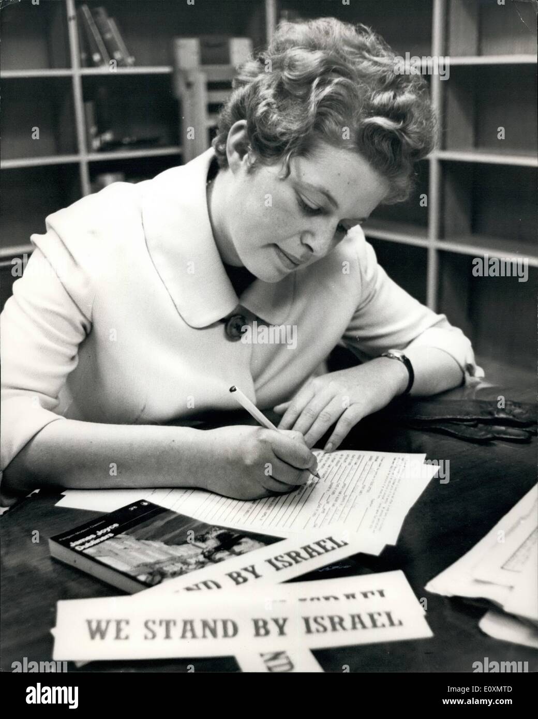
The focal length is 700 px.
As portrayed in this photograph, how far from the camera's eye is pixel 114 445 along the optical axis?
103cm

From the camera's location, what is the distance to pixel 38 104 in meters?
1.03

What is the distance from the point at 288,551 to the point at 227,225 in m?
0.59

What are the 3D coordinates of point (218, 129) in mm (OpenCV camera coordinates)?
(-87, -394, 1202)

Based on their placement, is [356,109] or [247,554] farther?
[356,109]

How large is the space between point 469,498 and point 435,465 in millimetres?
115

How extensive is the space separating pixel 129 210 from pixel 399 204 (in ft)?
3.09

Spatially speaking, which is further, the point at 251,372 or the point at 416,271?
the point at 416,271

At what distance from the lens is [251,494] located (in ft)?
3.23

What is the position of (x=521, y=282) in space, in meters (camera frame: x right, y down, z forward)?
(0.49, -0.15, 1.35)

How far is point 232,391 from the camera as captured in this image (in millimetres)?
979

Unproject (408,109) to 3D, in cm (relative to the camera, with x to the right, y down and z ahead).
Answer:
(22, -40, 112)

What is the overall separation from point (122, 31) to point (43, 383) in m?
0.55

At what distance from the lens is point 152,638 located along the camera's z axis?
0.73 meters

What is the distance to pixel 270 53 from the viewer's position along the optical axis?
3.68 ft

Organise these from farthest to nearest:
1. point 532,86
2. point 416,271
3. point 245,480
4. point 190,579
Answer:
point 416,271
point 532,86
point 245,480
point 190,579

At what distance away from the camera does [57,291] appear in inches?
42.1

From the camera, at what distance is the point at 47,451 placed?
1.02 metres

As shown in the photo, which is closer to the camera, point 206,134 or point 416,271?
point 206,134

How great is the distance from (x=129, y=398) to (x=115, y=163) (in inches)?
15.5

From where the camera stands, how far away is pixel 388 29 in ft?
3.84

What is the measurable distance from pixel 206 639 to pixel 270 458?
289 mm

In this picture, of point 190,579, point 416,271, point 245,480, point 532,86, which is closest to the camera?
point 190,579
